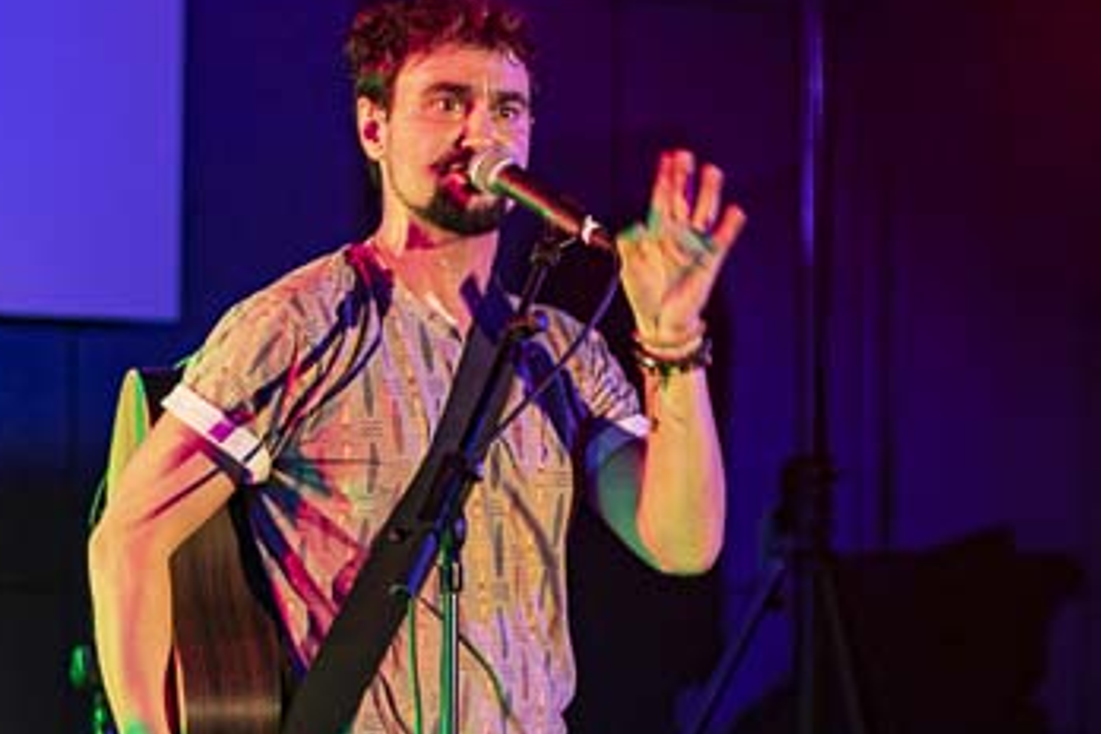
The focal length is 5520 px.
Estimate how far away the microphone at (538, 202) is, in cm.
499.3
